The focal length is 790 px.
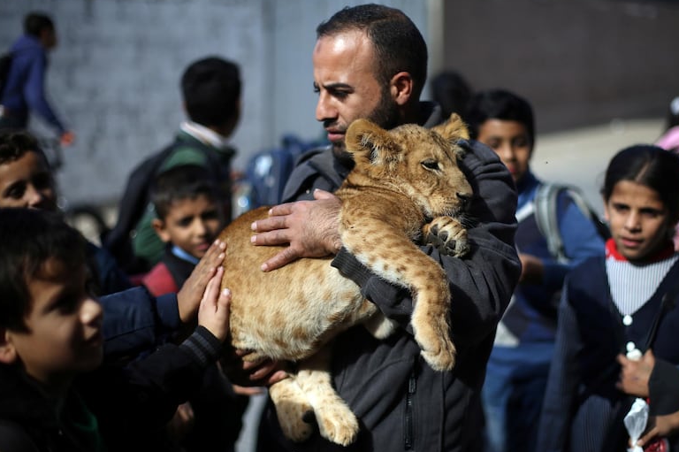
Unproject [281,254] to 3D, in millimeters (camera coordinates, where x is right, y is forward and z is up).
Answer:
(-193, 2648, -94)

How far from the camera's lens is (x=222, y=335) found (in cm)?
267

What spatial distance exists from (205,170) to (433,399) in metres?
2.42

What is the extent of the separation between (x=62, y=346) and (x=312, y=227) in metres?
0.88

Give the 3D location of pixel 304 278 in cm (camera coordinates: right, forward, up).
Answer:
(-12, 262, -17)

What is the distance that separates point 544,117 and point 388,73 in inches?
656

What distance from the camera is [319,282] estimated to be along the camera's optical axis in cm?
258

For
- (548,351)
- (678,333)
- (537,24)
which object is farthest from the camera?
(537,24)

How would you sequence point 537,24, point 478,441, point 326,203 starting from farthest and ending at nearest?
1. point 537,24
2. point 478,441
3. point 326,203

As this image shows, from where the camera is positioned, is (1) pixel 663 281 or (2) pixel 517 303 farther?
(2) pixel 517 303

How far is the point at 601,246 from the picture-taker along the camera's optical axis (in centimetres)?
405

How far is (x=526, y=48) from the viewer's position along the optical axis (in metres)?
18.1

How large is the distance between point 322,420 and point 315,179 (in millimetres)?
893

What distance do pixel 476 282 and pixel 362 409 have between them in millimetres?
599

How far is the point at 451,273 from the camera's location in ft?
8.01

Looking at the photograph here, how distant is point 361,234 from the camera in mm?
2432

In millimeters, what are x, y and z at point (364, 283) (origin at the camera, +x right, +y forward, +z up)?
(77, 2417, -175)

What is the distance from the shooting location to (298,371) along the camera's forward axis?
9.11 feet

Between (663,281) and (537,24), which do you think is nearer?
(663,281)

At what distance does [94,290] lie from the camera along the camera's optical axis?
7.78 feet

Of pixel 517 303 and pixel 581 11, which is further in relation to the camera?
pixel 581 11

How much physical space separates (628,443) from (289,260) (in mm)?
1785

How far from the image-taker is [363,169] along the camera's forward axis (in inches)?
107
